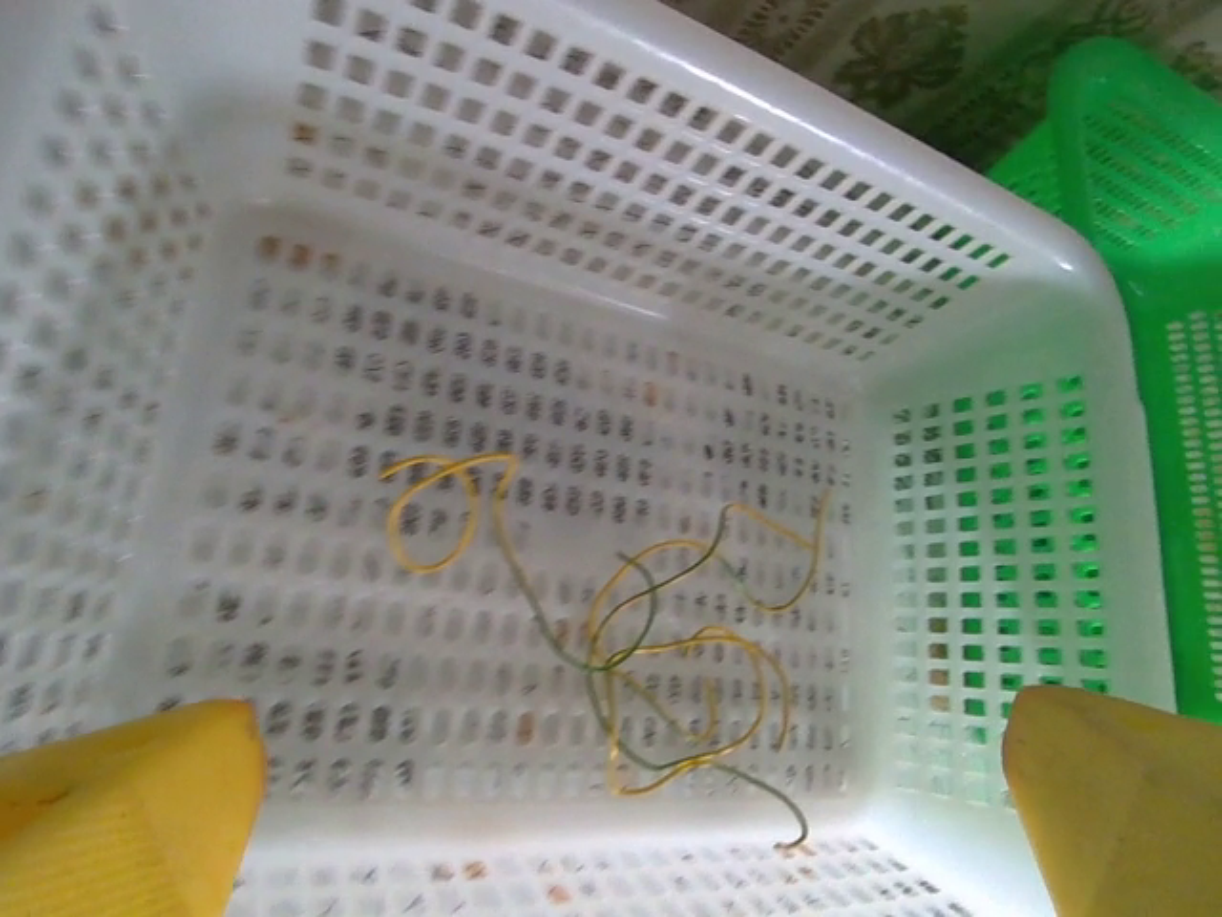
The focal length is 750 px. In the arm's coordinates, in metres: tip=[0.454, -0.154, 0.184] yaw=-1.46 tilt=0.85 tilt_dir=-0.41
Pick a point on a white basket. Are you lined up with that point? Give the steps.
White basket: at (329, 237)
Spot straight below the gripper: (376, 691)
Offset right in the picture ≈ -0.027 m
Offset up in the picture ≈ 0.146 m
Picture right, in the arm's axes = (cos(yaw), sin(yaw)) = (cos(-1.46), sin(-1.46)) = (0.111, -0.994)
Picture up, in the arm's axes = (-sin(yaw), cos(yaw)) = (0.994, 0.111)
Move = offset right × picture right + offset up × picture up = -0.027 × (0.111, -0.994) + 0.146 × (0.994, 0.111) = (0.142, 0.043) m
New position = tip + move = (0.454, -0.154) + (0.142, 0.043) = (0.596, -0.111) m
Distance to move = √(0.142² + 0.043²) = 0.148 m
Lined up (within 0.02 m)? 0.148 ≥ 0.02, so no
